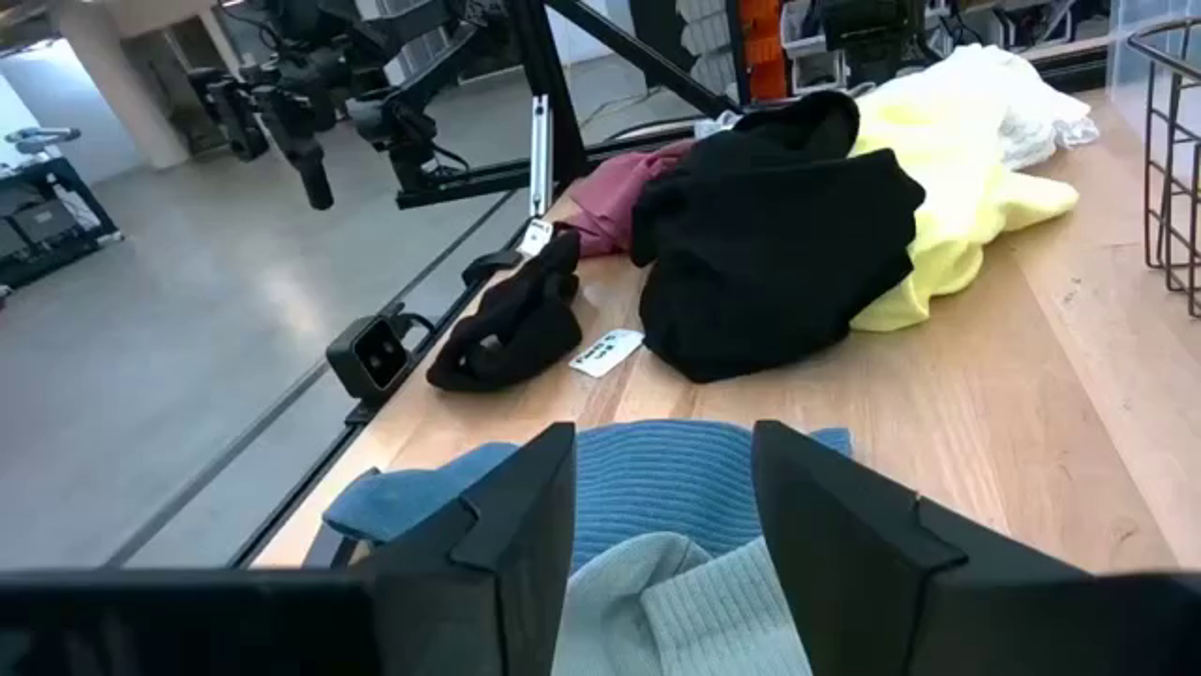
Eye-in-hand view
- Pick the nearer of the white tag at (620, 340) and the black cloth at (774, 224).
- Looks like the black cloth.
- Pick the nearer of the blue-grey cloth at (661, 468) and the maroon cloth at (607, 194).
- Looks like the blue-grey cloth.
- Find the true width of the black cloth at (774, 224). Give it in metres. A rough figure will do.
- Looks like 0.18 metres.
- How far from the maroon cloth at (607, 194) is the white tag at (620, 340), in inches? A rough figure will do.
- About 7 inches.
